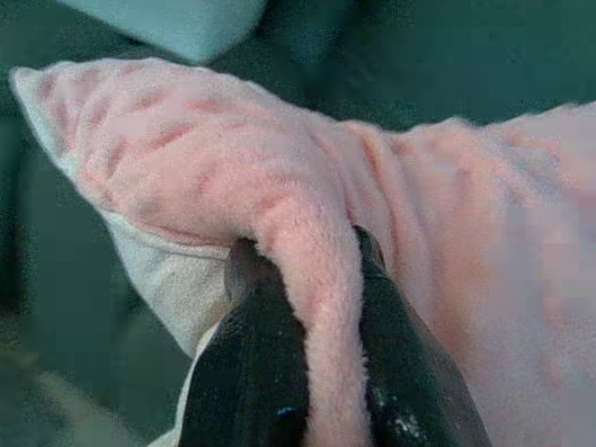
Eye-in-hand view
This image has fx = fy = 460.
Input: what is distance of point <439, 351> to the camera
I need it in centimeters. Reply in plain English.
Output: That's 6.4 centimetres.
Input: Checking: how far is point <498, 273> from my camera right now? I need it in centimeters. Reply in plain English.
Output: I'd say 10.8 centimetres.
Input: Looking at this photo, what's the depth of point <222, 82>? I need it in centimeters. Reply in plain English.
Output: I'd say 13.5 centimetres.
